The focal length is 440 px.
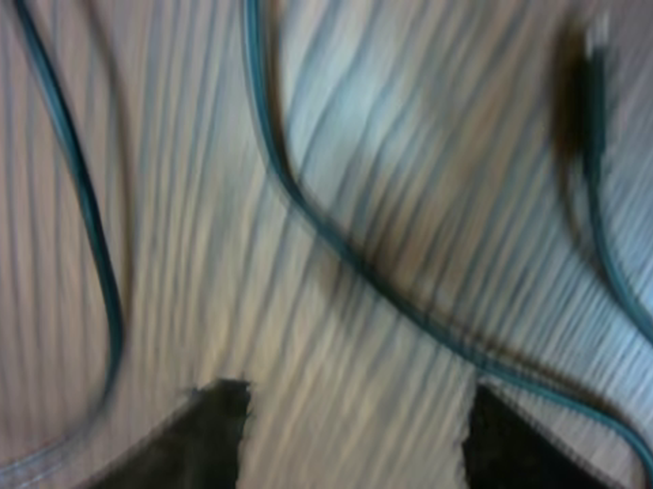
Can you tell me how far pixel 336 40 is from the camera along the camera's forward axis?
11.8 centimetres

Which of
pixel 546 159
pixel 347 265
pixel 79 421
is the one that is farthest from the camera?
pixel 79 421

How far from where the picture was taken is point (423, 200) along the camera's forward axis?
0.13 m

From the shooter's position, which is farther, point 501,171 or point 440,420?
point 440,420

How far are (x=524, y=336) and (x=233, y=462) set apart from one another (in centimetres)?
9.1

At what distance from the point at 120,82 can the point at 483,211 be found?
0.379 feet

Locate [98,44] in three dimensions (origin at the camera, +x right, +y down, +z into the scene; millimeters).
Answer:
(-68, -60, 136)

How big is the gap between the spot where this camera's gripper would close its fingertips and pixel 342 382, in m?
0.06

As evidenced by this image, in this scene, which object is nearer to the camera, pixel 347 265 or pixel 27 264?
pixel 347 265

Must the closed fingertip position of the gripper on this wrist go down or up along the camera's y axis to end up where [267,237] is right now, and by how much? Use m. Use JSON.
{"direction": "up", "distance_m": 0.037}

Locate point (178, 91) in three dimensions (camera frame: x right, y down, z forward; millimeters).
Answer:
(-44, -46, 135)

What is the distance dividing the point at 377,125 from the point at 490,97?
3.1cm

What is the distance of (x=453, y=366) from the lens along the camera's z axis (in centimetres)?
14.1

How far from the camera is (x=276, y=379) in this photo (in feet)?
0.53

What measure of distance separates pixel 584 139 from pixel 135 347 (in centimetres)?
16.8

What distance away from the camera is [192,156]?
14.1 centimetres

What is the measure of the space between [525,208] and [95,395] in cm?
18.1

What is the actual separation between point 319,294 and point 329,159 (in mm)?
44

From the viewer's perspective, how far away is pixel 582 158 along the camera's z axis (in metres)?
0.11

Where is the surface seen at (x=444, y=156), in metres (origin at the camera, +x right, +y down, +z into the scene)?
(0.033, -0.024, 0.120)

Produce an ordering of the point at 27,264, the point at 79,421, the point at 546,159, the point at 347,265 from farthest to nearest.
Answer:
1. the point at 79,421
2. the point at 27,264
3. the point at 347,265
4. the point at 546,159

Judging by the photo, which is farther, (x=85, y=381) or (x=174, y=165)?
(x=85, y=381)

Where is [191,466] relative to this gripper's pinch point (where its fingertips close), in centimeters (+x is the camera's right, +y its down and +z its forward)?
(-2.7, -0.3, -3.1)

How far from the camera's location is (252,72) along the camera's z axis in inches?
4.99

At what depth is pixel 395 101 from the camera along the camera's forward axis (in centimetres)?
11.9

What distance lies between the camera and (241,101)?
131 mm

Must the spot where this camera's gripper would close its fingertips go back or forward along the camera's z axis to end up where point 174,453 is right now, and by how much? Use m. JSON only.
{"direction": "back", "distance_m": 0.031}
